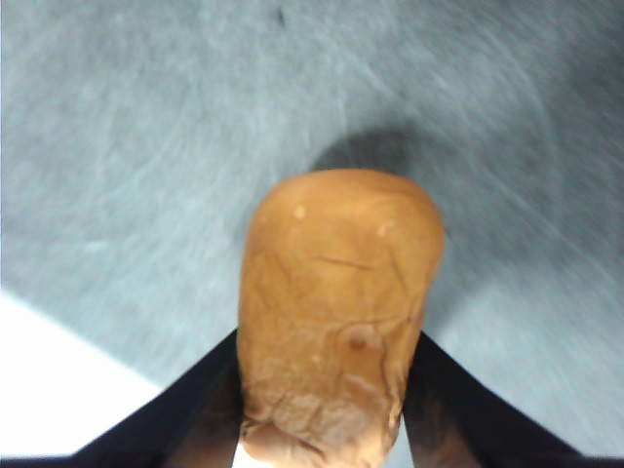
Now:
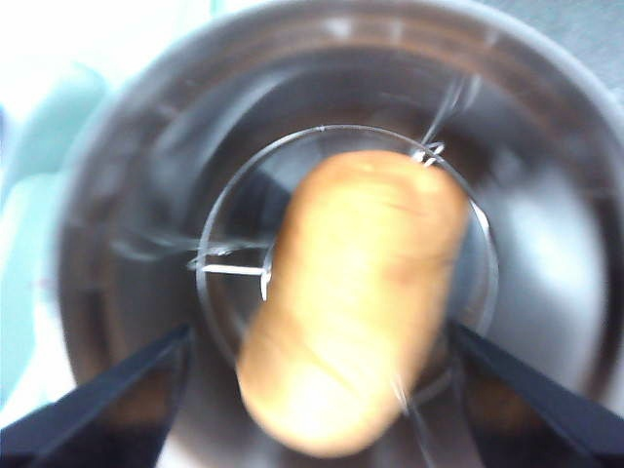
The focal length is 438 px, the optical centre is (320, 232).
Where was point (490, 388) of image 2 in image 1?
on the gripper
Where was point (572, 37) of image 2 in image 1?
out of view
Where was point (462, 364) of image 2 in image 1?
on the gripper
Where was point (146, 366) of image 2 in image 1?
on the gripper
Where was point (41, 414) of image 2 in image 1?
on the gripper
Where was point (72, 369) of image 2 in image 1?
out of view
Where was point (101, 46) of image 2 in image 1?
out of view
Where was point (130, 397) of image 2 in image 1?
on the gripper
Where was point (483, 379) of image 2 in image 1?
on the gripper
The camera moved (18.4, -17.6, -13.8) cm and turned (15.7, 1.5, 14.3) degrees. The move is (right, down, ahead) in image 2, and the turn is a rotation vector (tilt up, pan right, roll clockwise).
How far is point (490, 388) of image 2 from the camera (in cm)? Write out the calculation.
Same point in image 1: it moves with the camera, so can't triangulate
Estimated depth ~ 9.6 cm
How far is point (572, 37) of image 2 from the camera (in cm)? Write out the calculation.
Same point in image 1: out of view, so can't triangulate
Estimated depth ~ 23.0 cm
